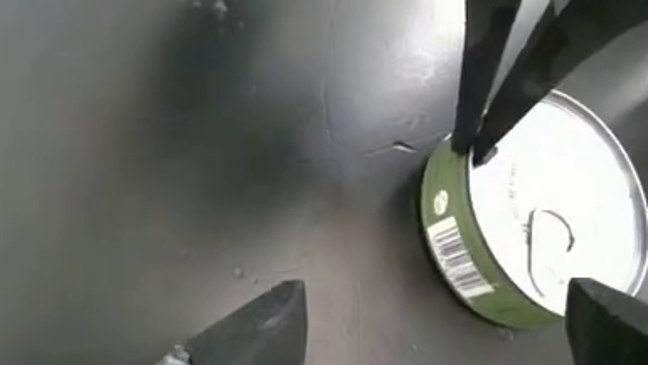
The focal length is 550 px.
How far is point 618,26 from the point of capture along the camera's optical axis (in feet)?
0.449

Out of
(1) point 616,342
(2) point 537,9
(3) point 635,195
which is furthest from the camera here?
(2) point 537,9

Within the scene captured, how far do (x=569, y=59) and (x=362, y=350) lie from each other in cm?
10.8

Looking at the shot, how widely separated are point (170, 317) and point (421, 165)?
0.344 ft

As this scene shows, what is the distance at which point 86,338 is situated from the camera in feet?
0.472

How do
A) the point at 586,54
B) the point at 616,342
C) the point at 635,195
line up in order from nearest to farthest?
the point at 616,342
the point at 586,54
the point at 635,195

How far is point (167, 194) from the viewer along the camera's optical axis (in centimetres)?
16.5

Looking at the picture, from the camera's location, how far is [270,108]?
18.9cm

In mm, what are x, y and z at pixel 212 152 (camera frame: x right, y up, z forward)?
(-34, 9, 175)

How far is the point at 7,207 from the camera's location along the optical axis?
0.148 m

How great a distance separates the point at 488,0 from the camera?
148mm

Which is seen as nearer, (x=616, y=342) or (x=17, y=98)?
(x=616, y=342)

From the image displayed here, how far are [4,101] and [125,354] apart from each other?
0.076 meters

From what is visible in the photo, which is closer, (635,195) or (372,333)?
(372,333)

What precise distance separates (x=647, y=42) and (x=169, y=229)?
0.287 metres

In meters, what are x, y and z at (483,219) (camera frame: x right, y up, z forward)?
(0.052, -0.012, 0.172)

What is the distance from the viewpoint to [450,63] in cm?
23.1

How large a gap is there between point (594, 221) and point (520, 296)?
4.7 centimetres

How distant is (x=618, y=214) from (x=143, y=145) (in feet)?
0.555

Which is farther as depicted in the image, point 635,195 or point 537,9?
point 537,9

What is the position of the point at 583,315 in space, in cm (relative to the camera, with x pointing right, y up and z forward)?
(4.6, -2.4, 9.2)

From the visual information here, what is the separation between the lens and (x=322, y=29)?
209mm

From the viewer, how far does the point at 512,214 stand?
0.583ft
